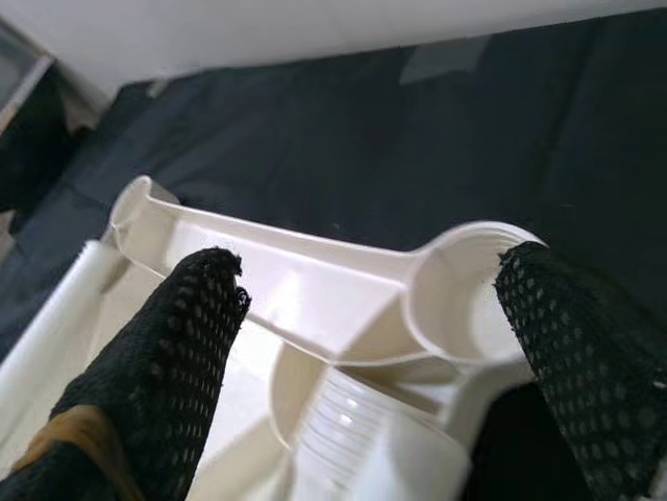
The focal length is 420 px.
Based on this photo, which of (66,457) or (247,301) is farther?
(247,301)

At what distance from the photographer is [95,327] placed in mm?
311

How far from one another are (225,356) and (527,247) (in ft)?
0.224

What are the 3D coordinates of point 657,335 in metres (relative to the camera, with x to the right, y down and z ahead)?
(0.048, 0.013, 0.061)

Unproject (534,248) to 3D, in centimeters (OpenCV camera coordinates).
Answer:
(4.4, 0.0, 9.0)

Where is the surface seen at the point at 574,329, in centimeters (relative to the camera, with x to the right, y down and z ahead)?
(4.1, 1.4, 7.1)

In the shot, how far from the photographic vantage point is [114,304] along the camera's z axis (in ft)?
1.039

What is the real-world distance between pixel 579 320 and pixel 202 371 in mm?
64

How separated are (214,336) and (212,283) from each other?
0.011 meters

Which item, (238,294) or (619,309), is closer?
(619,309)

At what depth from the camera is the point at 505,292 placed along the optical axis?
3.75 inches

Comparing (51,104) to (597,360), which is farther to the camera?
(51,104)

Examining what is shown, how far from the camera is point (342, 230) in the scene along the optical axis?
225 millimetres

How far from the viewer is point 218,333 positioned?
8.2cm

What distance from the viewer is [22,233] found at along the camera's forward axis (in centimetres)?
66.0

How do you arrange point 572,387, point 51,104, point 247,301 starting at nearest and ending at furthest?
point 572,387
point 247,301
point 51,104

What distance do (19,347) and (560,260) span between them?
12.91 inches

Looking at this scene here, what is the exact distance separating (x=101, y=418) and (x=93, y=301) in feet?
0.964

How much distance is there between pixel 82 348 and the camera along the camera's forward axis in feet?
0.998

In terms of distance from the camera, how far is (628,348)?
0.200 ft

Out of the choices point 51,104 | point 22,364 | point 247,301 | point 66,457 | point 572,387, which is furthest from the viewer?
point 51,104

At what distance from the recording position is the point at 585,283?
0.074 metres
